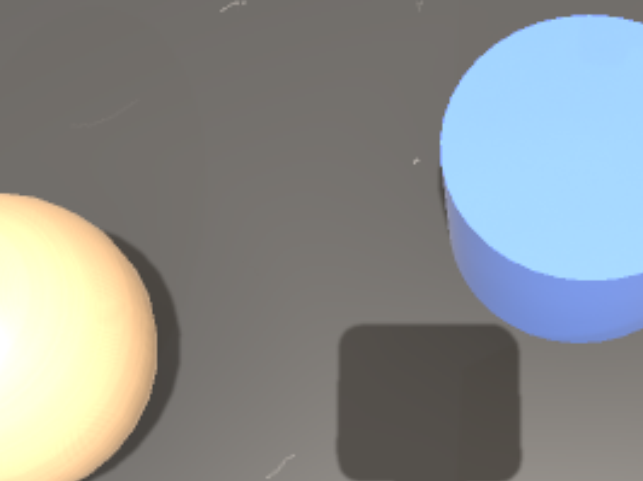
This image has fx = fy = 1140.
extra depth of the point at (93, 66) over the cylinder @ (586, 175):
3.1 inches
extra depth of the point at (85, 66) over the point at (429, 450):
2.2 inches
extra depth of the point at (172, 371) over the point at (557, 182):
1.6 inches
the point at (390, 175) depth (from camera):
11.5 inches
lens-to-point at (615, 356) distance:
10.4 inches
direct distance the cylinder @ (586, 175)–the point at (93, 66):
5.7 inches
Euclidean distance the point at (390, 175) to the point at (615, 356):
2.9 inches
